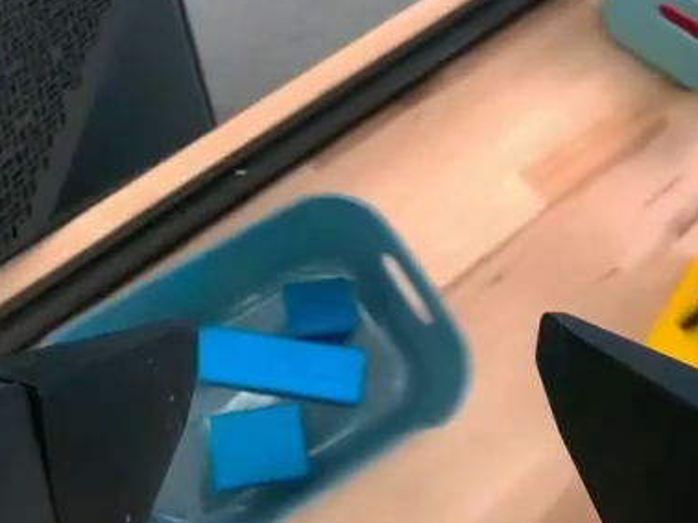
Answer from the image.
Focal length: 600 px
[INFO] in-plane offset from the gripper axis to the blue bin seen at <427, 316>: right 3.9 centimetres, then down 6.4 centimetres
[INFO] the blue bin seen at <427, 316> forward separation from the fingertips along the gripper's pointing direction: 13.4 centimetres
